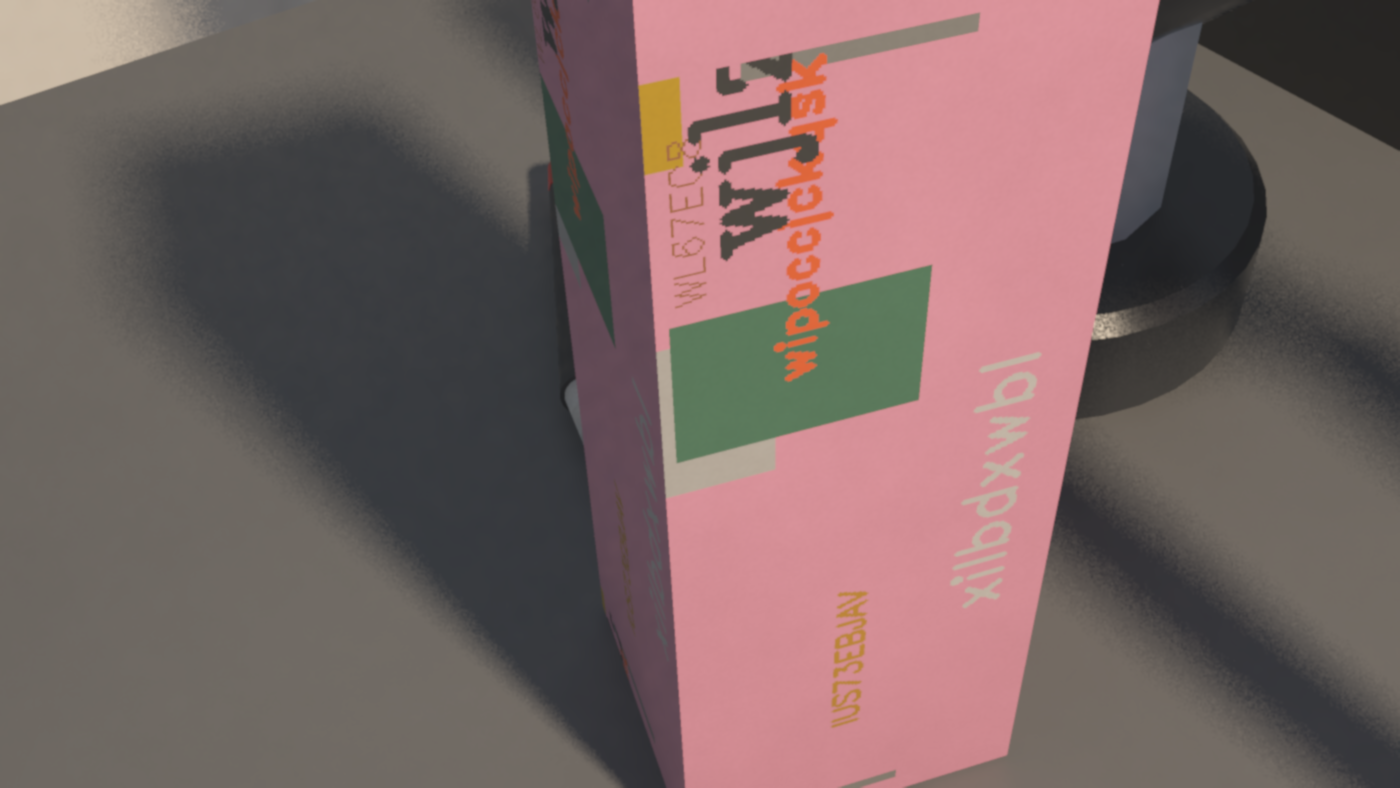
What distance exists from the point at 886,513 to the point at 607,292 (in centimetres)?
5.9

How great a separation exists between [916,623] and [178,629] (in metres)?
0.173

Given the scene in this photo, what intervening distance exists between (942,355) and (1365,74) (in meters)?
0.287

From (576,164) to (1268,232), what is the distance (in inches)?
10.44

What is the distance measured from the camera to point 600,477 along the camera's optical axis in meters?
0.316

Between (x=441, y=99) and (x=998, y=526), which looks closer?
(x=998, y=526)

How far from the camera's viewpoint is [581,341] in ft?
0.967

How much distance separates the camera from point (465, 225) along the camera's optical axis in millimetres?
462

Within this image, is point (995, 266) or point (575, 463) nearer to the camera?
point (995, 266)

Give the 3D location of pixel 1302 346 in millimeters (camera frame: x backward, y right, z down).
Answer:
(-420, 154, -12)

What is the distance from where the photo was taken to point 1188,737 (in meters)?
0.342

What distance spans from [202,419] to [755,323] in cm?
22.9

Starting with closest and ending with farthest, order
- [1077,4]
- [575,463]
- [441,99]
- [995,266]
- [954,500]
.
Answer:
[1077,4] < [995,266] < [954,500] < [575,463] < [441,99]

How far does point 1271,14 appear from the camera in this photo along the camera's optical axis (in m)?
0.485

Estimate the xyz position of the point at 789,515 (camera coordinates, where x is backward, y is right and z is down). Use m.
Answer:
(-0.259, 0.014, 0.019)

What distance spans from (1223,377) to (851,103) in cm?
23.9

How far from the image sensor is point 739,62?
0.195 metres

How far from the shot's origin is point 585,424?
12.54 inches

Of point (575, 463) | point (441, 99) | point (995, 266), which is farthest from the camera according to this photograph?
point (441, 99)

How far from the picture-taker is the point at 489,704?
1.156 feet

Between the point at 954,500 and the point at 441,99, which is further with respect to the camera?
the point at 441,99

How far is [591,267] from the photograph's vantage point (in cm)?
26.2

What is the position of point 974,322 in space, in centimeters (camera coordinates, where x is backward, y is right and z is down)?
(-24.1, 4.0, -1.0)
